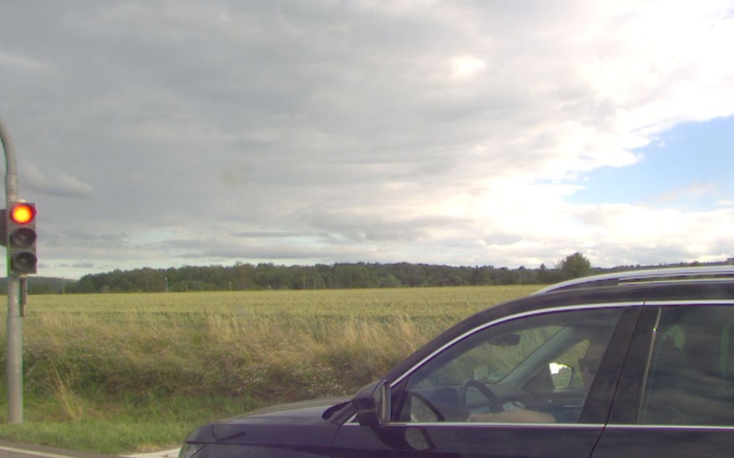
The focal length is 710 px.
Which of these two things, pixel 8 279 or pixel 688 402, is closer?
pixel 688 402

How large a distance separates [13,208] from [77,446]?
4.48 metres

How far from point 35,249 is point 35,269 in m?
0.31

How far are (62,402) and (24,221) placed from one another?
15.6 ft

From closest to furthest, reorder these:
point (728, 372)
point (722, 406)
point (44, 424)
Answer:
1. point (722, 406)
2. point (728, 372)
3. point (44, 424)

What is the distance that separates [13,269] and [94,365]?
4.35 metres

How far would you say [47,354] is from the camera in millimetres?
16950

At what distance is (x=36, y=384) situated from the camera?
633 inches

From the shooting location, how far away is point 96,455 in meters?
8.28

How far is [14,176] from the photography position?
1197 centimetres

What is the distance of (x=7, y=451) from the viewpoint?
27.9 feet

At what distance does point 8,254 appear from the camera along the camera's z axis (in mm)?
11776

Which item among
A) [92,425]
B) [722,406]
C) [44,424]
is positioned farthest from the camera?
[92,425]

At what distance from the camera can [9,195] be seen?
1192cm

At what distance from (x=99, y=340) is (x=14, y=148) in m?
5.60

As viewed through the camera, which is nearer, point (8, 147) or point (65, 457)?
point (65, 457)

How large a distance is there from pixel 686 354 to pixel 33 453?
26.9 ft

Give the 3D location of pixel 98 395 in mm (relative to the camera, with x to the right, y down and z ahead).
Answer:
(-5519, 3345, 14636)

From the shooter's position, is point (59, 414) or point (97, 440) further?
point (59, 414)

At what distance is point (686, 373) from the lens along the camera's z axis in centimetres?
226

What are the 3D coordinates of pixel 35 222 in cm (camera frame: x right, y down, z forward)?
(-532, -5, 1186)

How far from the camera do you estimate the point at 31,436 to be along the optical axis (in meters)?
9.45

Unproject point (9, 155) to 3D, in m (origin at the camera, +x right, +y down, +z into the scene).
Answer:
(-5.78, -1.08, 12.06)
